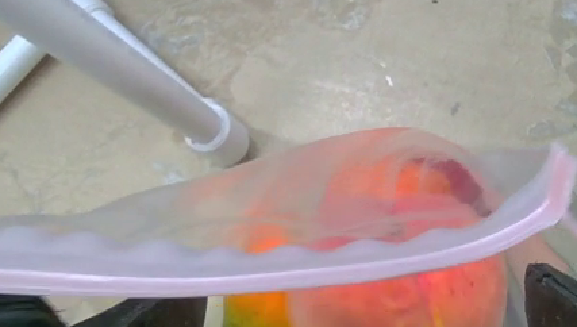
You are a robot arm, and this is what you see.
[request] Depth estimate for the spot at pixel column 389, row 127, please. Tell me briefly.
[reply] Around 41.7 cm.
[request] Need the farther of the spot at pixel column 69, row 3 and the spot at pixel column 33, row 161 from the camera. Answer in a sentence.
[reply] The spot at pixel column 33, row 161 is deeper.
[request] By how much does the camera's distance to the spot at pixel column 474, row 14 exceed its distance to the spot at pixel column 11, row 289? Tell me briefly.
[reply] Close to 30.0 cm.
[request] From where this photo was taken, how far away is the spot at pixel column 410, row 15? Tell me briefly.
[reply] 43.4 cm or so.
